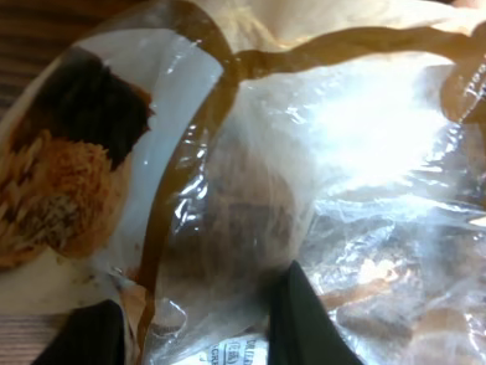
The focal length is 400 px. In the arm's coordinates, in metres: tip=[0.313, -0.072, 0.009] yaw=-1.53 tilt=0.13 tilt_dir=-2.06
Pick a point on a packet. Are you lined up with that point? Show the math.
Packet: at (269, 124)
Spot straight below the gripper: (187, 285)
Error right in the picture: about 0.018 m
Error up in the picture: about 0.040 m
Picture right, in the arm's axes = (cos(yaw), sin(yaw)) = (cos(-1.53), sin(-1.53)) = (0.041, -0.999)
Picture up, in the arm's axes = (-sin(yaw), cos(yaw)) = (0.999, 0.041)
Move = error right * picture right + error up * picture up = 0.018 * (0.041, -0.999) + 0.040 * (0.999, 0.041) = (0.041, -0.016) m
New position = tip + move = (0.313, -0.072) + (0.041, -0.016) = (0.354, -0.088) m
Length of the move = sqrt(0.041^2 + (-0.016)^2) = 0.044 m
Lined up (within 0.02 m)? 0.044 >= 0.02, so no
